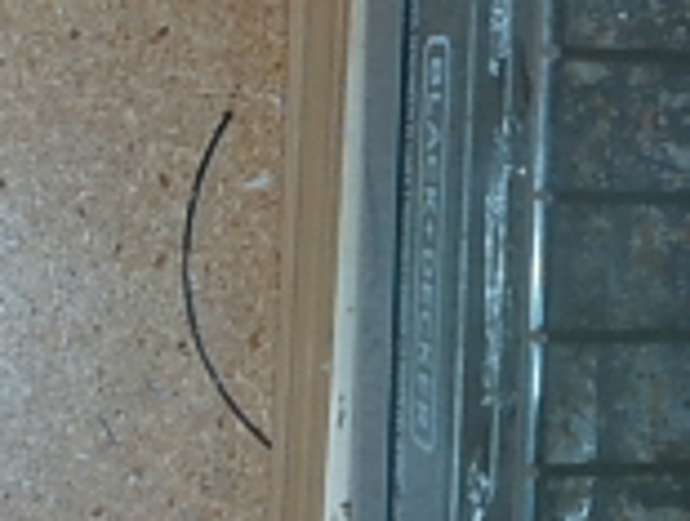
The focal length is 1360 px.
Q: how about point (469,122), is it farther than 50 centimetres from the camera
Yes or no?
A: no
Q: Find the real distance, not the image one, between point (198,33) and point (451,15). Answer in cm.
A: 8.6 centimetres
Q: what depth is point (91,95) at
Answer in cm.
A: 28.9 centimetres
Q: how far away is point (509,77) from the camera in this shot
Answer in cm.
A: 22.2 centimetres
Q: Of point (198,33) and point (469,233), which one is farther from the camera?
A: point (198,33)
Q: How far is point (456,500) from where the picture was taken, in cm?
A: 22.9 centimetres
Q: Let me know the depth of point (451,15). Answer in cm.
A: 22.1 centimetres
